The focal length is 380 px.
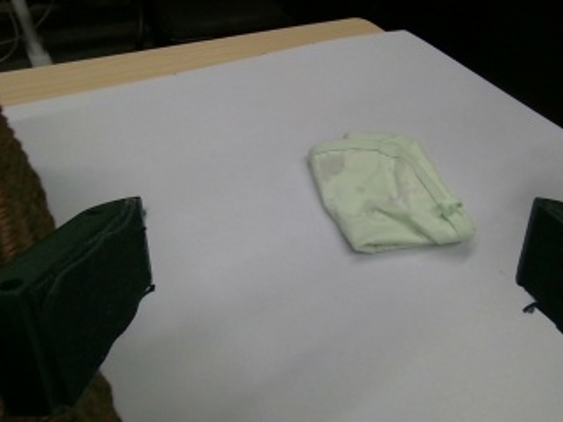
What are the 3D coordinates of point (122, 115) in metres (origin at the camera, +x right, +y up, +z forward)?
(-0.151, 0.092, 0.376)

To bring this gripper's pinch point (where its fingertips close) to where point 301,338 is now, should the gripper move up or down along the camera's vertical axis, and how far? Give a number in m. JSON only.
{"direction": "down", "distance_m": 0.082}

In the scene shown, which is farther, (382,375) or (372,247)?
(372,247)

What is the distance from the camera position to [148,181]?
1.065 feet

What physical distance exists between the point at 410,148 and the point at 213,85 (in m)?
0.224

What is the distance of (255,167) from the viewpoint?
1.155 ft

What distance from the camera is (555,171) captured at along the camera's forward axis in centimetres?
40.8

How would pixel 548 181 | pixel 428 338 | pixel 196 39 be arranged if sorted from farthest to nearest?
pixel 196 39, pixel 548 181, pixel 428 338

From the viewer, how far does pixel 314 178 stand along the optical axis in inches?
13.92

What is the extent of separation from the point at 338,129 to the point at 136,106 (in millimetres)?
205

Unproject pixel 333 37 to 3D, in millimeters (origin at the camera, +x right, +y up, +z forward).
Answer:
(82, 272, 593)

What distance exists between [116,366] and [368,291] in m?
0.171

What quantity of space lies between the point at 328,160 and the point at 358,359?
0.580ft

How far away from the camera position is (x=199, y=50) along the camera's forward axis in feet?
1.621

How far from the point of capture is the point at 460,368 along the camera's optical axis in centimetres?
24.8

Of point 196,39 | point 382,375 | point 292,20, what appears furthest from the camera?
point 292,20

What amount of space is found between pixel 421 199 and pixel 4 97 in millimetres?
392

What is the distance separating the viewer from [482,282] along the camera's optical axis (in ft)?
0.975

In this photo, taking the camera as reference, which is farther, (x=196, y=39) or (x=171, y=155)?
(x=196, y=39)

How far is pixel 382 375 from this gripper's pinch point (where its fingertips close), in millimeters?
173

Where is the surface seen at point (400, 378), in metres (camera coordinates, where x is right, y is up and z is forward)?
(0.077, -0.108, 0.240)

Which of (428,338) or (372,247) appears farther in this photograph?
(372,247)

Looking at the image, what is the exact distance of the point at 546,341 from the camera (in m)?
0.268

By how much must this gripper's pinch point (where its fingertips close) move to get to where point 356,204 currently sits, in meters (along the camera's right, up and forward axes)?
(0.047, 0.007, 0.218)

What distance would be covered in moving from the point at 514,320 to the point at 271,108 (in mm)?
304

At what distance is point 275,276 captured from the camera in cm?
28.0

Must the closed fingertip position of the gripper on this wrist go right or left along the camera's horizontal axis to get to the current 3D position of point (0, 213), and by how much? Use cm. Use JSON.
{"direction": "left", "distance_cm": 12.4}
